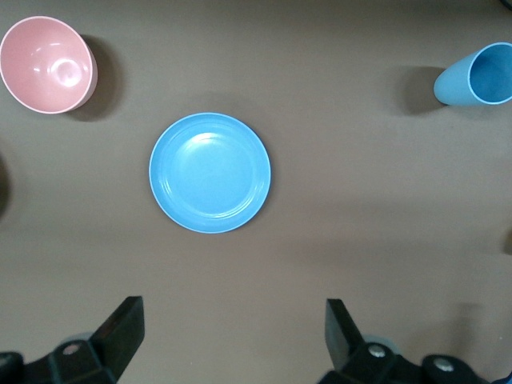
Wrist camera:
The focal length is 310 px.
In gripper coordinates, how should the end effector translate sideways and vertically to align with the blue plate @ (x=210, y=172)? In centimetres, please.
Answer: left 6.7 centimetres, up 5.3 centimetres
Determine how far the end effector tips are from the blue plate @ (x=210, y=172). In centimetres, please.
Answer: 37.8 centimetres
